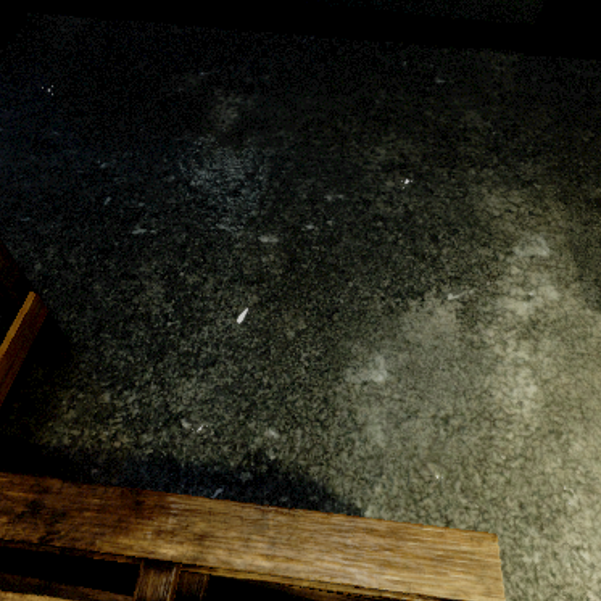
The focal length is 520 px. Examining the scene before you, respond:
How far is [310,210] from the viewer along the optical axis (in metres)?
4.01

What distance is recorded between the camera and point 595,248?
390 centimetres

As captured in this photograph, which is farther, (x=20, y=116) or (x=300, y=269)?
(x=20, y=116)

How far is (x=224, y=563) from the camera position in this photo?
5.03ft

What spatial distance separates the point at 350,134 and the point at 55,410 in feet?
10.5

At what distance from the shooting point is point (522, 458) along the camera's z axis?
3056 mm

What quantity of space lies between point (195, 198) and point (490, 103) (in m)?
2.97

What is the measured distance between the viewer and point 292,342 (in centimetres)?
339

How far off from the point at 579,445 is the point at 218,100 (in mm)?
3966

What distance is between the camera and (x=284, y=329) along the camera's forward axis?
11.3ft

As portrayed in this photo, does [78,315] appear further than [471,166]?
No

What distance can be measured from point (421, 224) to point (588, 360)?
1434 millimetres

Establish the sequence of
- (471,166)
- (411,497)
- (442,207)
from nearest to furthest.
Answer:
1. (411,497)
2. (442,207)
3. (471,166)

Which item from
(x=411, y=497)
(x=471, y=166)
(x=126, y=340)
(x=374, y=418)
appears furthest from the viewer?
(x=471, y=166)

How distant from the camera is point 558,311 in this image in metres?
3.59

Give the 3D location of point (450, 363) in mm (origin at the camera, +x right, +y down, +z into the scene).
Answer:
(940, 379, 3353)

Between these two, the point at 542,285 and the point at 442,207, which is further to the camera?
the point at 442,207

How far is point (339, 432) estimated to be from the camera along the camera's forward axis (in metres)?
3.09

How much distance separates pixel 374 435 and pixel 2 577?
196cm

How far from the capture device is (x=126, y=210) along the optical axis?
395 cm

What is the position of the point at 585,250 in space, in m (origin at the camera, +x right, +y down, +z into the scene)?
(2.11, -0.39, 3.89)

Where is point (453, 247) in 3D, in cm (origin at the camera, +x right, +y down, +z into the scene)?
(113, -41, 386)

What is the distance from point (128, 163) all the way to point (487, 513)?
360cm
